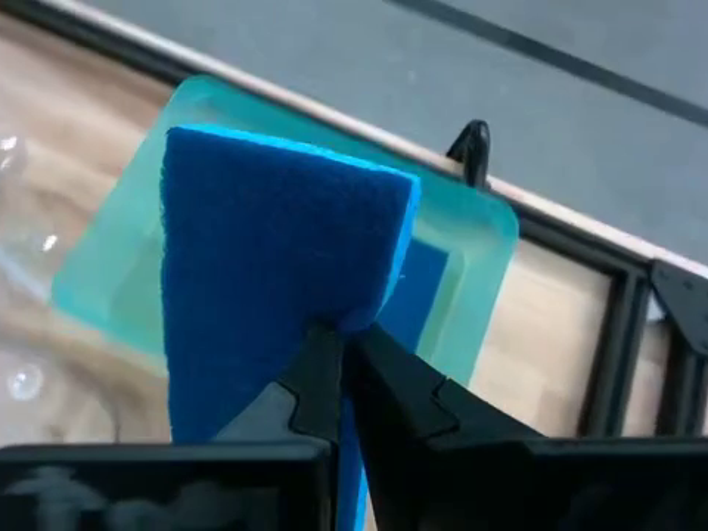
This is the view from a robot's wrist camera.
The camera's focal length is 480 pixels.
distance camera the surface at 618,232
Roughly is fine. Judging by eye, the surface at 618,232 is 414mm from the camera.
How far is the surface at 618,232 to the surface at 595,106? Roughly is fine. distance from the surface at 618,232 to the surface at 595,106 is roughly 1130mm
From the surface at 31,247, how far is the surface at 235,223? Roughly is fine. The direct distance between the surface at 31,247 and the surface at 235,223 works out to 313mm.
